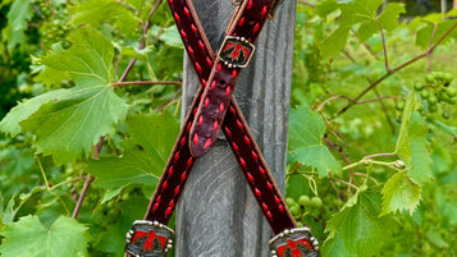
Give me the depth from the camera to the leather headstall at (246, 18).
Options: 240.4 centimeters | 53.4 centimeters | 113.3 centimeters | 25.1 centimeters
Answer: 53.4 centimeters
